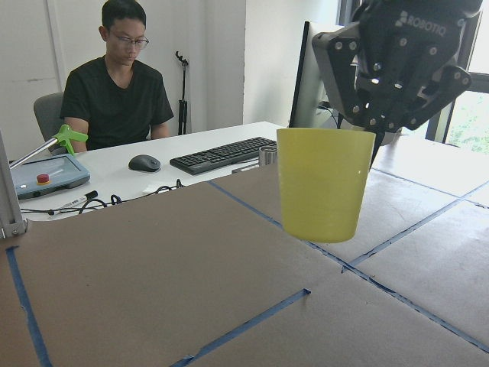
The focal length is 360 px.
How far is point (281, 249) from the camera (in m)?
0.573
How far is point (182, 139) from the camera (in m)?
1.466
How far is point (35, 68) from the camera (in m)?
2.224
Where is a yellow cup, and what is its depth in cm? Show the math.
Pixel: (323, 162)
Edge pixels: (320, 242), (326, 129)
Apparent size = √((326 - 320)² + (242 - 129)²) = 113 px
Real size ≈ 8.4 cm
Depth = focal length × real size / apparent size = 360 × 8.4 / 113 = 26.8 cm
